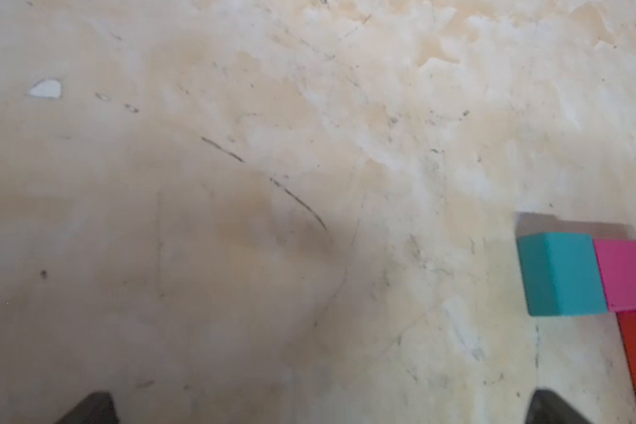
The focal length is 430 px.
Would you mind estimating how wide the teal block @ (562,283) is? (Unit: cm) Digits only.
3.2

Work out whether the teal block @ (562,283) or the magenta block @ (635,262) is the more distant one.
magenta block

